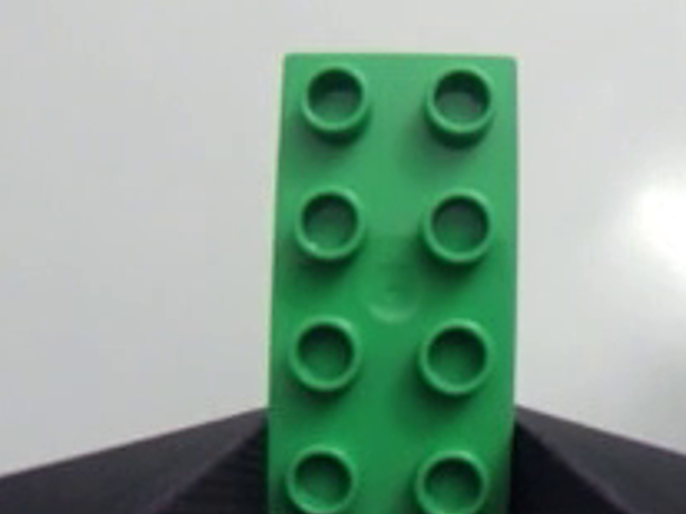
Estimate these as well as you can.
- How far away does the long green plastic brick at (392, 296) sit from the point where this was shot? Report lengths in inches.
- roughly 3.7 in
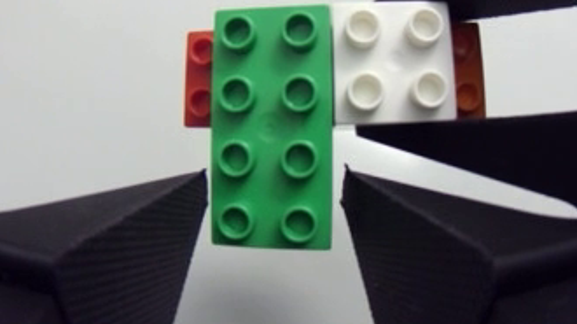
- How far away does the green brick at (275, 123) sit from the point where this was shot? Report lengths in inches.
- roughly 3.8 in
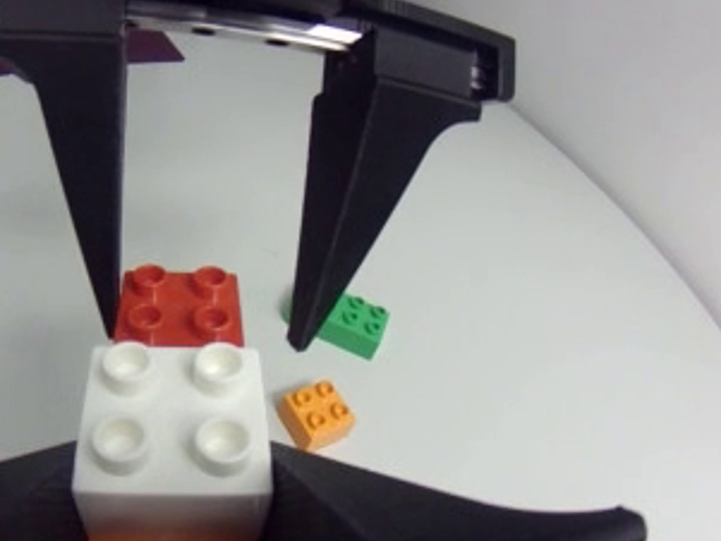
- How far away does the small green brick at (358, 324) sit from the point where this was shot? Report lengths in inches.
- roughly 14.1 in
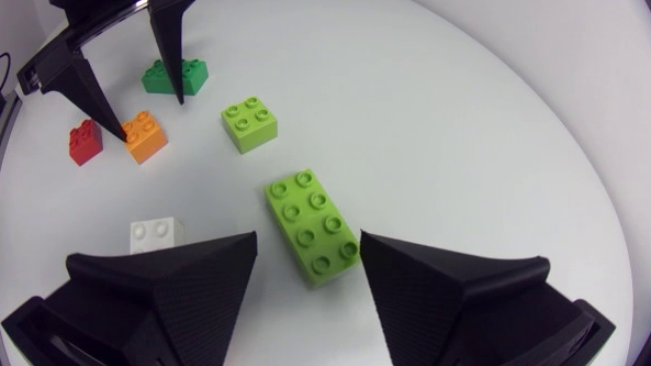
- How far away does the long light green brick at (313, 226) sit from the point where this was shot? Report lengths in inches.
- roughly 5.3 in
